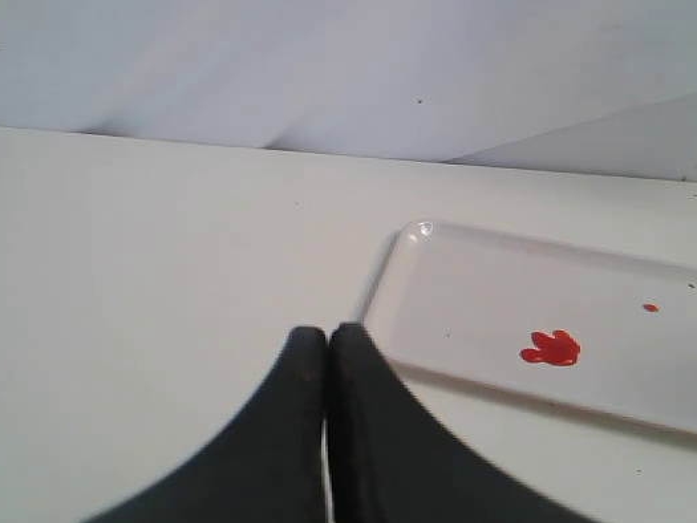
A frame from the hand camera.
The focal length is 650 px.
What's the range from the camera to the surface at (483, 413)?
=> 381 millimetres
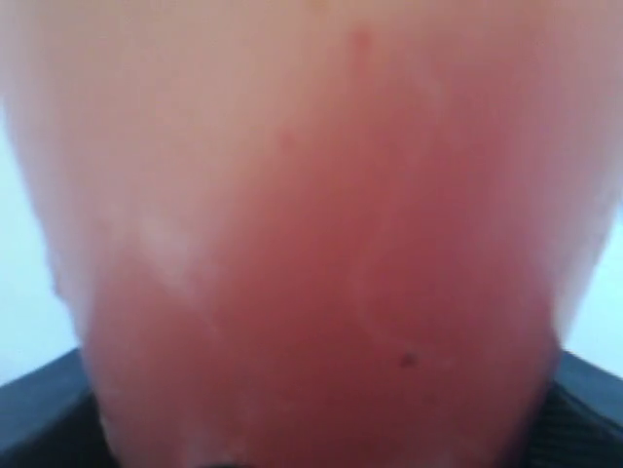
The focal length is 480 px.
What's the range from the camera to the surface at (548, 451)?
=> 77 millimetres
